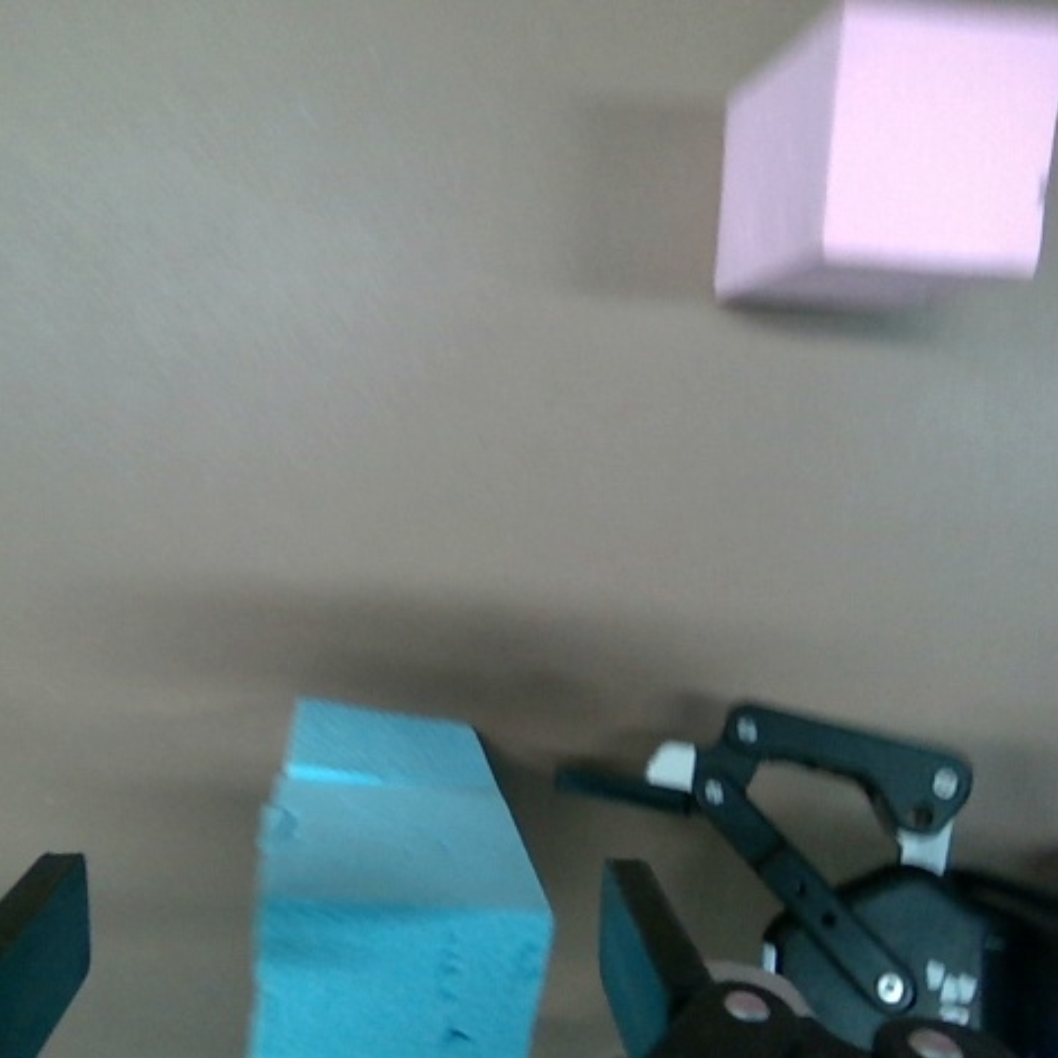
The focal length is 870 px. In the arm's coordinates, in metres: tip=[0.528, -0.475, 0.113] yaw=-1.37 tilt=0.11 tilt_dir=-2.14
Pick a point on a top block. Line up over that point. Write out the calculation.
Top block: pixel (391, 901)
Where the gripper would land: (340, 676)
Gap right in the image ≈ 0.008 m
Gap up in the image ≈ -0.009 m
Image right, in the arm's axes = (cos(yaw), sin(yaw)) = (cos(-1.37), sin(-1.37)) = (0.199, -0.980)
Image up, in the arm's axes = (-sin(yaw), cos(yaw)) = (0.980, 0.199)
Move = gap right * image right + gap up * image up = 0.008 * (0.199, -0.980) + (-0.009) * (0.980, 0.199) = (-0.007, -0.010) m
Goal = tip + move = (0.528, -0.475) + (-0.007, -0.010) = (0.521, -0.485) m
Length of the move = sqrt((-0.007)^2 + (-0.010)^2) = 0.012 m
Lined up already (within 0.02 m)? 0.012 < 0.02, so yes
